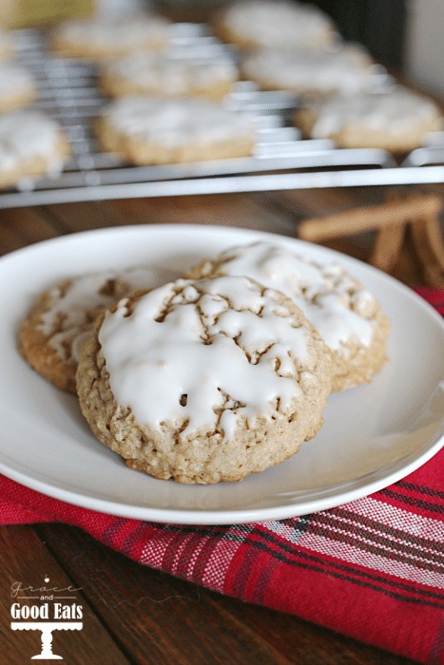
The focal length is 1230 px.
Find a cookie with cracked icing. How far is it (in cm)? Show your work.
Location: (204, 380)
Edge pixels: (77, 386), (330, 374)
Size in pixels = √((330 - 77)² + (386 - 374)²) = 253 px
Real size ≈ 7.8 cm
Depth = focal length · real size / size in pixels = 1230 · 7.8 / 253 = 37.9 cm
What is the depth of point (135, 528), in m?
0.378
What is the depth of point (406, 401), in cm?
42.2
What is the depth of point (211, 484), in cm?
37.4
